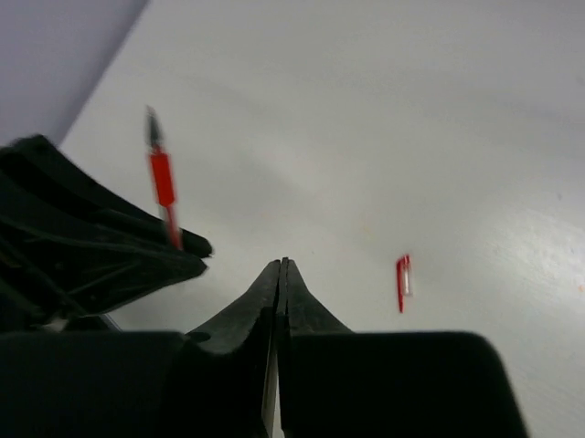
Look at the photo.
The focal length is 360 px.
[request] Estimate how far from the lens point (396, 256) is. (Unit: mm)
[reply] About 330 millimeters
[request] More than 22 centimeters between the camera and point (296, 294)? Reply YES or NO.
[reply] NO
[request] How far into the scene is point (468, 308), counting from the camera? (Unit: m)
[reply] About 0.295 meters
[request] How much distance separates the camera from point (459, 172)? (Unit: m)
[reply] About 0.328 meters
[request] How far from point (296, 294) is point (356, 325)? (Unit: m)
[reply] About 0.242 meters
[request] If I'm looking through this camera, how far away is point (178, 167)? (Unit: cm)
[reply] About 47.5 centimeters
